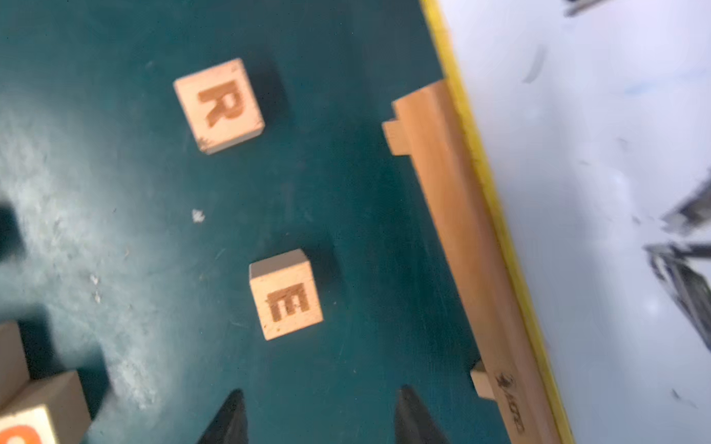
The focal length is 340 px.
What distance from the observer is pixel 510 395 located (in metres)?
0.179

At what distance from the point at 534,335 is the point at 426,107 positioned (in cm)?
10.9

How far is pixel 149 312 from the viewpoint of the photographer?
6.52 inches

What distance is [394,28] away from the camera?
19.8 centimetres

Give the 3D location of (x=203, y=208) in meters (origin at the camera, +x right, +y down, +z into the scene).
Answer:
(-0.080, -0.007, 0.171)

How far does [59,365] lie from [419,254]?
0.656 feet

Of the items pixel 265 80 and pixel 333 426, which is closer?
pixel 265 80

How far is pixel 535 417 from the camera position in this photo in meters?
0.175

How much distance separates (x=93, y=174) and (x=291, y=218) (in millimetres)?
100

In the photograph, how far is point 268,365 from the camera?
7.41 inches

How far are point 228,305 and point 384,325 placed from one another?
0.091 metres

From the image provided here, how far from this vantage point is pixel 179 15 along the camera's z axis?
0.162 meters

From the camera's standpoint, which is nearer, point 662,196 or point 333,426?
point 662,196

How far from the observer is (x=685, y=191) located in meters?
0.127

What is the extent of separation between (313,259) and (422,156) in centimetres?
7.9

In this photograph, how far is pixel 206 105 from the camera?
0.142 m

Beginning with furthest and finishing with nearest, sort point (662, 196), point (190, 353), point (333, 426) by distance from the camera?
point (333, 426) > point (190, 353) > point (662, 196)

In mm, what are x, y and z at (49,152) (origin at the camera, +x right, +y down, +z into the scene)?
(-147, -31, 147)

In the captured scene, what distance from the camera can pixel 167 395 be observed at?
6.74 inches

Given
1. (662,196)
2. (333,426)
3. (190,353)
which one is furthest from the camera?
(333,426)

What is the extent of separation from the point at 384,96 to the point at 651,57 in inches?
4.35

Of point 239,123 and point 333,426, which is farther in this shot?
point 333,426

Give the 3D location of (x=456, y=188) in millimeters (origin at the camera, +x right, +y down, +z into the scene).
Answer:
(41, -13, 154)
